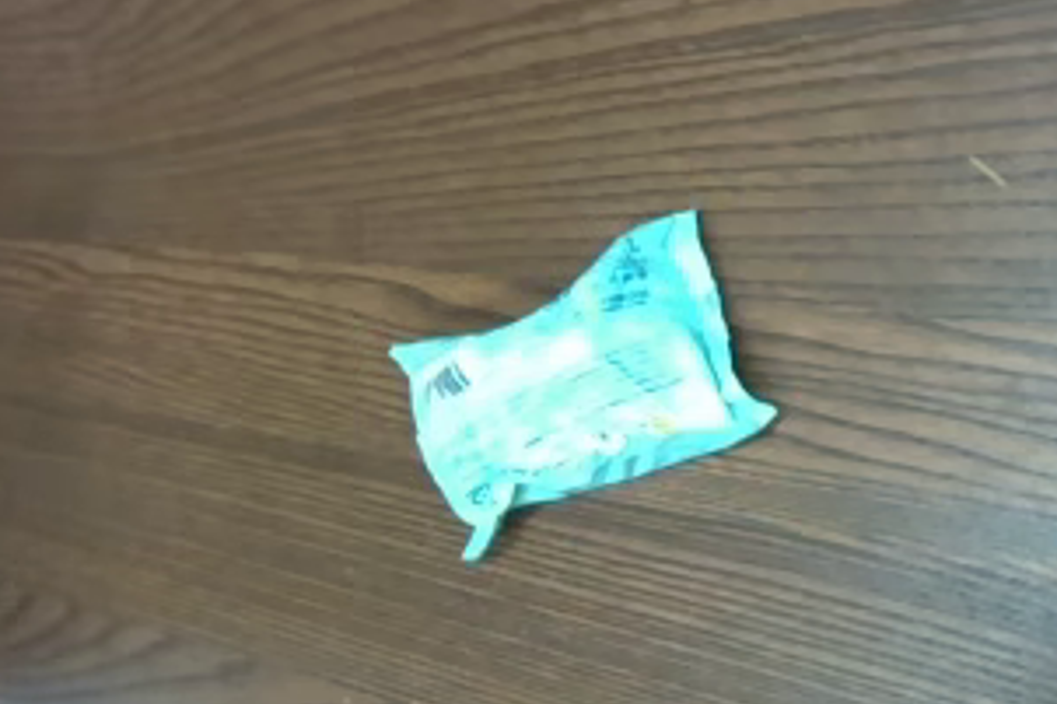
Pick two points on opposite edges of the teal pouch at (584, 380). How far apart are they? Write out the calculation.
Physical size ≈ 12.0 cm
Endpoints: (422, 453), (723, 319)
Apparent size = sqrt((723 - 422)^2 + (453 - 319)^2) = 329 px
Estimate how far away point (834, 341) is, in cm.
36.5
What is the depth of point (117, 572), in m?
0.50
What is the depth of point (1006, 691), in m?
0.34
